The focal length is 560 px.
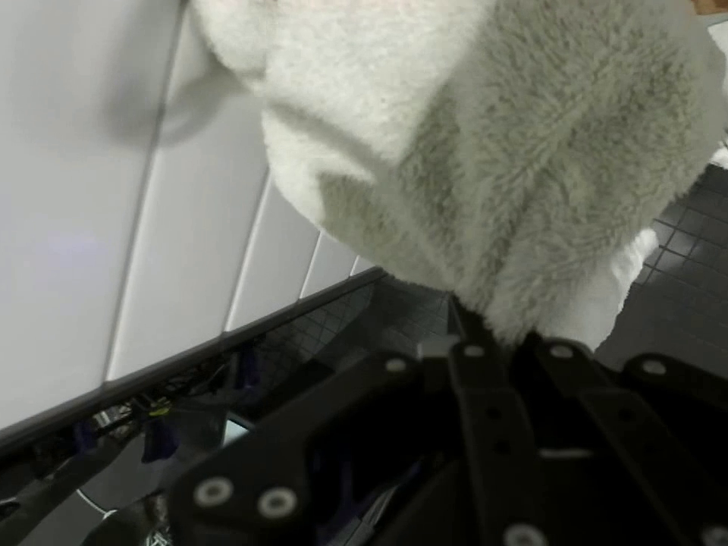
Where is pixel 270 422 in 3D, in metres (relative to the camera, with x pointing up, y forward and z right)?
(-0.027, 0.103, -0.017)

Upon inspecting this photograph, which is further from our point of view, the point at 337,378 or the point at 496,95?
the point at 496,95

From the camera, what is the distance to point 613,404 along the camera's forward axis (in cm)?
9.9

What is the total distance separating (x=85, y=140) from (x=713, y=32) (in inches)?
52.63

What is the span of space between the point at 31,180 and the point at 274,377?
1.538 metres

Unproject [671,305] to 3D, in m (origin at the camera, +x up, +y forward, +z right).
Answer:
(-0.081, 1.337, 0.757)

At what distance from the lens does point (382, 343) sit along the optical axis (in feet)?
5.267

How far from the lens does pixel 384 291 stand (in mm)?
1581

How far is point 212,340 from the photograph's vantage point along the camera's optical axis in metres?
0.293

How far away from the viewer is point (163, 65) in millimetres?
186

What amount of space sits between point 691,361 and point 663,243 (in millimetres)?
299

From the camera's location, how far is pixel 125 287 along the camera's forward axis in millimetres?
218

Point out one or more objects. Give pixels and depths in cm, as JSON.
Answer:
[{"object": "pale towel", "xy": [547, 167], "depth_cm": 13.6}]

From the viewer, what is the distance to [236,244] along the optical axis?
0.275 metres

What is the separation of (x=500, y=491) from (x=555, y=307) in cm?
6.9

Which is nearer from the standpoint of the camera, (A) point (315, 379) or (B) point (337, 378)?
(B) point (337, 378)

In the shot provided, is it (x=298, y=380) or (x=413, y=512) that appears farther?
(x=298, y=380)

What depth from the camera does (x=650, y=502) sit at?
0.076 m
